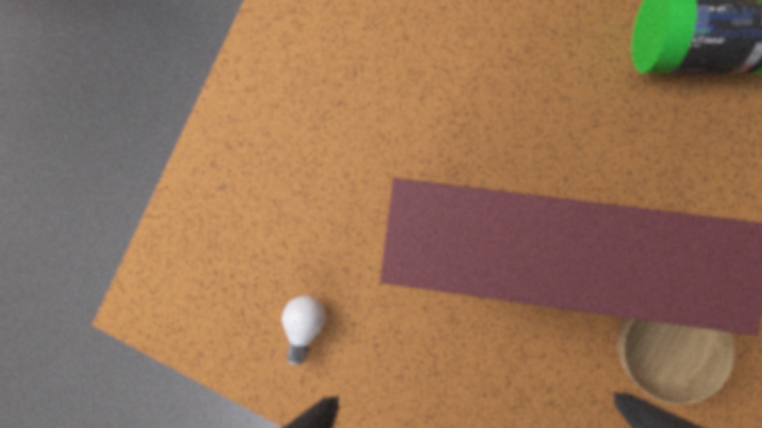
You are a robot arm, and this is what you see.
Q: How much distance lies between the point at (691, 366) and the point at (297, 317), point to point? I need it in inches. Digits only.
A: 10.6
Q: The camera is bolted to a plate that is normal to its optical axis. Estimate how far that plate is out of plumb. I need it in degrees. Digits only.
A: 82
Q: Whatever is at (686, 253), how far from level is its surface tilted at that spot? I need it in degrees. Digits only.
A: 0
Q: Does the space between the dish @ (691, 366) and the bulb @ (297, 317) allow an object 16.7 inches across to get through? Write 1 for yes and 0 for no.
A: 0
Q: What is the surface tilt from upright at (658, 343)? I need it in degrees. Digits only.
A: 90
